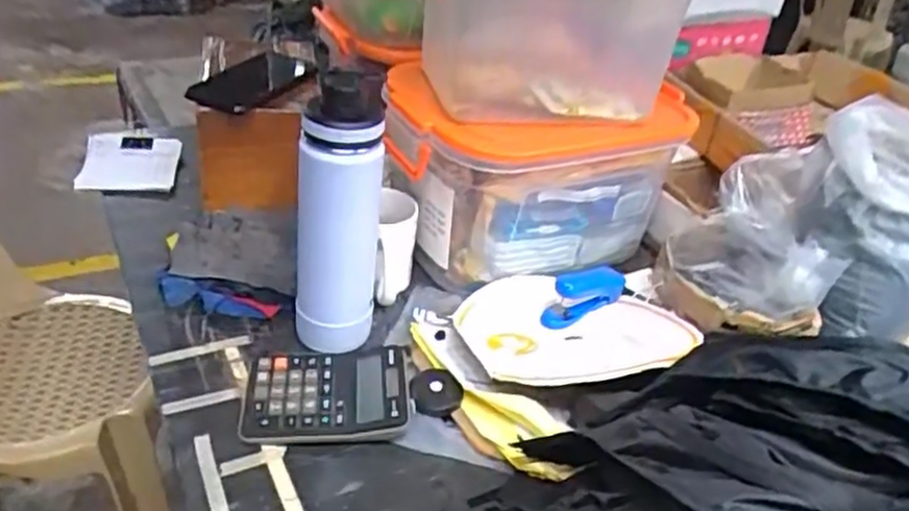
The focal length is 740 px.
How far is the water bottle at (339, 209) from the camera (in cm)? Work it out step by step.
Edge pixels: (345, 69), (334, 353)
Actual size ≈ 26.3 cm
Size in the image = √((345 − 334)² + (353 − 69)²) = 284 px
Distance from the camera = focal length × actual size ÷ size in the image = 740 × 26.3 ÷ 284 = 68.5 cm
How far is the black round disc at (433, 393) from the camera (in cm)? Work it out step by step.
Edge pixels: (410, 392), (464, 392)
Actual size ≈ 5.0 cm
Size in the image = 464 − 410 = 54 px
Distance from the camera = focal length × actual size ÷ size in the image = 740 × 5.0 ÷ 54 = 68.5 cm
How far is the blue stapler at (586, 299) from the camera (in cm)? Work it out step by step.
Edge pixels: (540, 319), (623, 274)
Actual size ≈ 10.1 cm
Size in the image = √((623 − 540)² + (319 − 274)²) = 94 px
Distance from the camera = focal length × actual size ÷ size in the image = 740 × 10.1 ÷ 94 = 79.5 cm
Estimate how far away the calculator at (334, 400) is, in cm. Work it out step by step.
Edge pixels: (241, 402), (409, 392)
Actual size ≈ 15.2 cm
Size in the image = √((409 − 241)² + (402 − 392)²) = 168 px
Distance from the camera = focal length × actual size ÷ size in the image = 740 × 15.2 ÷ 168 = 67.0 cm
